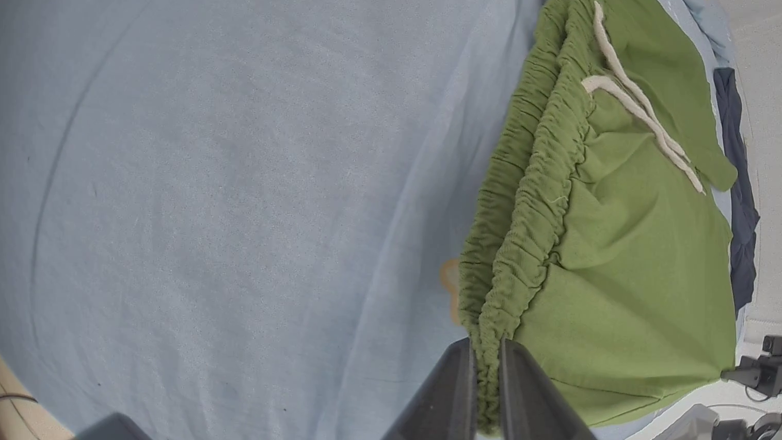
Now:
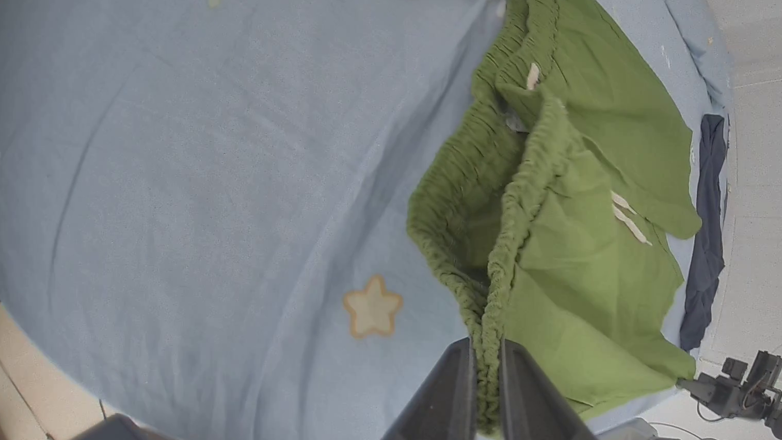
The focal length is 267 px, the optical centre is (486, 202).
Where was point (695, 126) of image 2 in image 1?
[710, 79]
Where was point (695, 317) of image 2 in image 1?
[742, 271]
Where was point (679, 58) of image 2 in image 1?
[682, 13]
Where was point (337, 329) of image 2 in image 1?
[436, 311]
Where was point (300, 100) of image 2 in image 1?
[361, 24]
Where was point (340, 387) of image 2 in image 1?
hidden
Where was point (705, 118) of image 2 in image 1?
[716, 71]
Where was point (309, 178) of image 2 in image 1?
[383, 111]
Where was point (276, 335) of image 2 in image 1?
[354, 335]
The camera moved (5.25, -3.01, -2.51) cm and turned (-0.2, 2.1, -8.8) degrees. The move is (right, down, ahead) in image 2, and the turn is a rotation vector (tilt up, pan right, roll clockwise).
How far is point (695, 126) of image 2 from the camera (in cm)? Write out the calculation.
Same point in image 1: (710, 79)
Lens distortion: too large to triangulate
Depth ≈ 53.8 cm
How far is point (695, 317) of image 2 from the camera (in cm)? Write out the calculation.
Same point in image 1: (742, 271)
Lens distortion: too large to triangulate
Depth ≈ 49.9 cm
